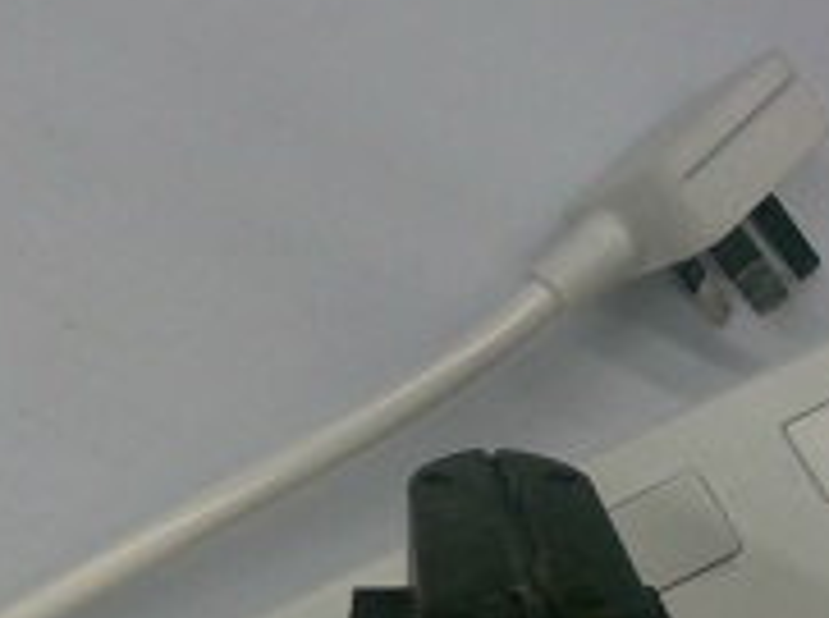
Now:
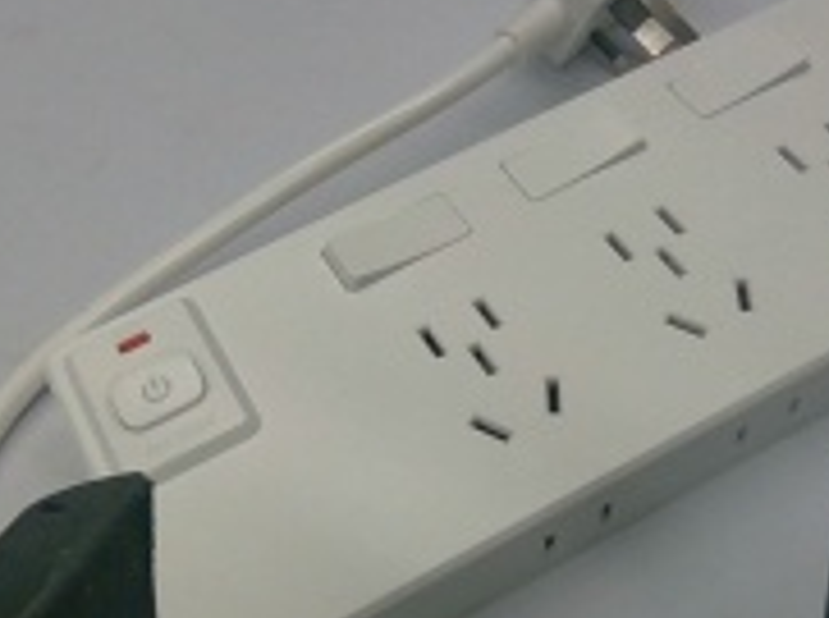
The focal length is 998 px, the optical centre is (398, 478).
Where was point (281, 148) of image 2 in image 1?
[203, 372]
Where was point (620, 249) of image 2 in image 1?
out of view
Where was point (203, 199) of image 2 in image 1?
[87, 451]
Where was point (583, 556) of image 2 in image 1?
out of view
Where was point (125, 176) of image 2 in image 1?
out of view
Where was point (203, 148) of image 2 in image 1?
[92, 358]
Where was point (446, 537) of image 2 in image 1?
out of view
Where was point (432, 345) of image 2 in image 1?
out of view
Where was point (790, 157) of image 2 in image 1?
out of view
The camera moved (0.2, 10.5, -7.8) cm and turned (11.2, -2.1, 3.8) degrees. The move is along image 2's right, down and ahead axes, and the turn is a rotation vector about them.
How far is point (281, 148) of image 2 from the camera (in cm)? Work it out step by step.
Same point in image 1: (203, 372)
Lens distortion: small
Without the rotation = (203, 372) rotated by (-11.2, 2.1, -3.8) degrees = (241, 580)
Shift in y = 580 - 148 = 432 px
Pixels from centre = 580 - 478 = 102 px
Depth = (focal length × move down - pixels from centre × move ahead) / shift = (998 × 10.5 - 102 × (-7.8)) / 432 = (10479 - (-795.6)) / 432 = 11274.6 / 432 = 26.1 cm
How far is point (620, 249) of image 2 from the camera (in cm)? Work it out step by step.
Same point in image 1: out of view, so can't triangulate
Estimated depth ≈ 20.1 cm
